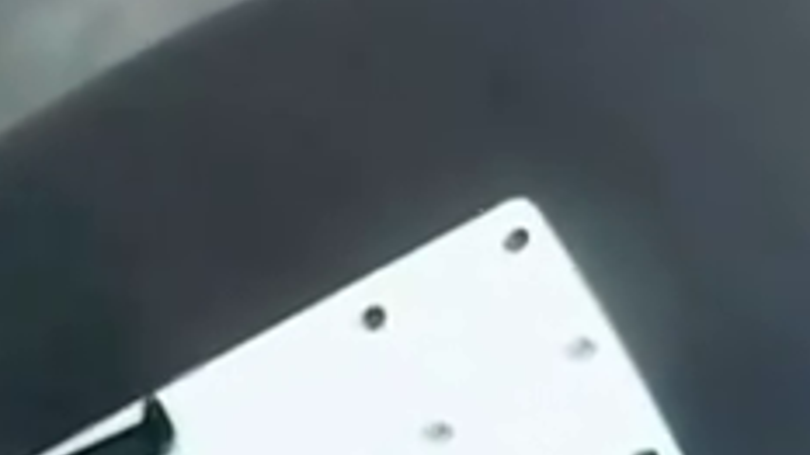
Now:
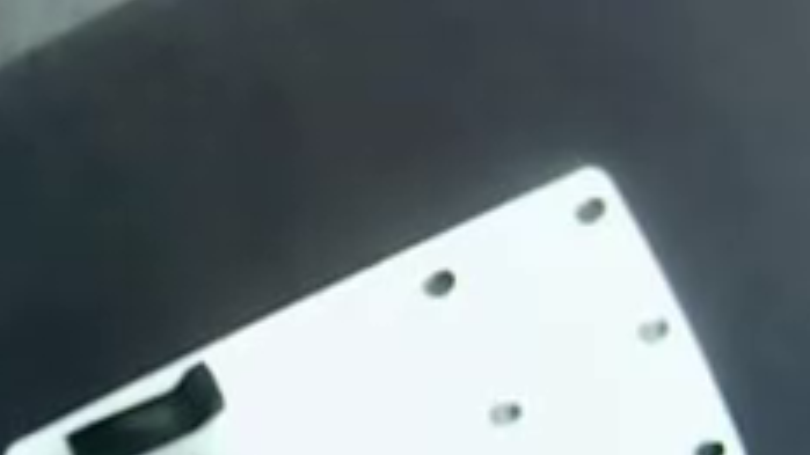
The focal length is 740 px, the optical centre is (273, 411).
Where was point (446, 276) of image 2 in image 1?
[378, 310]
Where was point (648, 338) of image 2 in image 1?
[574, 356]
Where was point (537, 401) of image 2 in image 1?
[466, 420]
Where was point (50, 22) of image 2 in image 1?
[62, 80]
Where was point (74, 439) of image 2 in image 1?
out of view
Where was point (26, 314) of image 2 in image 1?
[16, 361]
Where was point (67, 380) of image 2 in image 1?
[48, 417]
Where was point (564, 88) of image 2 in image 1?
[494, 126]
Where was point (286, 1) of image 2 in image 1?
[236, 68]
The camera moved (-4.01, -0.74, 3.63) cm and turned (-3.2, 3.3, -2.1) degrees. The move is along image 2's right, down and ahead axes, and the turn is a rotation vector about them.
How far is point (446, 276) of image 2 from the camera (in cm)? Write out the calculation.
Same point in image 1: (378, 310)
Lens distortion: small
Without the rotation = (378, 310) rotated by (3.2, -3.3, 2.1) degrees = (340, 272)
Disparity in x = 340 − 446 = -106 px
Pixels from centre = 340 − 273 = 67 px
Depth = (focal length × move right − pixels from centre × move ahead) ÷ disparity = (740 × (-4.01) − 67 × 3.63) ÷ (-106) = (-2967.4 − 243.21) ÷ (-106) = -3210.61 ÷ (-106) = 30.3 cm
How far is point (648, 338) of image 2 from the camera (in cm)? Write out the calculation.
Same point in image 1: (574, 356)
Lens distortion: too large to triangulate
Depth ≈ 29.2 cm
